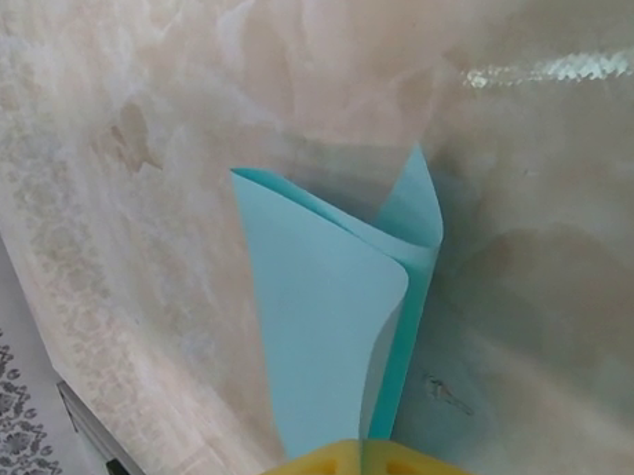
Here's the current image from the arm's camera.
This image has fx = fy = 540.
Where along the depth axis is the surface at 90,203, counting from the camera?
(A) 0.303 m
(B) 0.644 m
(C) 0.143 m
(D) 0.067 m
A
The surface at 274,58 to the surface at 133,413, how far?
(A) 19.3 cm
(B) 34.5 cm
B
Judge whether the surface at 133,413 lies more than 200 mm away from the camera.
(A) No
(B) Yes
B
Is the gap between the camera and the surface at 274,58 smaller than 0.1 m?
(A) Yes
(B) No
B
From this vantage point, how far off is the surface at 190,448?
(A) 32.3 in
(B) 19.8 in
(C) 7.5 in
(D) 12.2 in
D
